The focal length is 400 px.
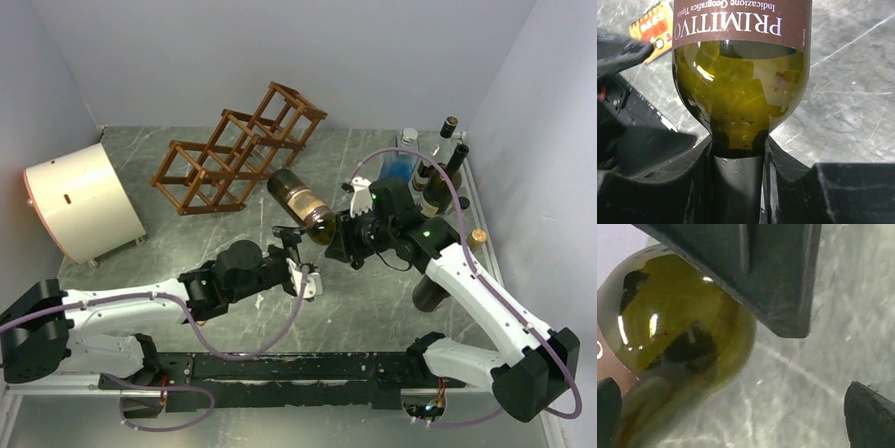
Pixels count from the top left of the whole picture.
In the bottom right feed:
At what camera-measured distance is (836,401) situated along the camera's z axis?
13.78 inches

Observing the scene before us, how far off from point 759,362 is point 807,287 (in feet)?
0.973

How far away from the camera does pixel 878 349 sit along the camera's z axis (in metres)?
0.339

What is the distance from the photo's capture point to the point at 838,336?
0.371m

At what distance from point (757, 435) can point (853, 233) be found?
0.738 ft

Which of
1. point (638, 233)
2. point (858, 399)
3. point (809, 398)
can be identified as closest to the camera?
point (858, 399)

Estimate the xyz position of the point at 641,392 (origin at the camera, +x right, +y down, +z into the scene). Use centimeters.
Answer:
(-4.2, 2.2, 15.9)

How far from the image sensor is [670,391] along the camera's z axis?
0.162 metres

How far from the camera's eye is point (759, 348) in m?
0.437

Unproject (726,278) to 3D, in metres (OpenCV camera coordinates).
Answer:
(-0.007, -0.019, 0.136)

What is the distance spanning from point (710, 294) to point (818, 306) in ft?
0.834

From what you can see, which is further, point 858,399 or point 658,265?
point 658,265

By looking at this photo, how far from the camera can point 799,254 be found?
0.420 feet

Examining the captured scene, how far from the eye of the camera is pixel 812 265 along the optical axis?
13.1cm

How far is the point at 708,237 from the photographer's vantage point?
0.128 metres

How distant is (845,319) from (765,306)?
0.245 meters

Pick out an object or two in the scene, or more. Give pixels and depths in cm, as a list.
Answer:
- bottle [653,336]: 15.7 cm

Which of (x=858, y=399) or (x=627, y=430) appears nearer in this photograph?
(x=858, y=399)
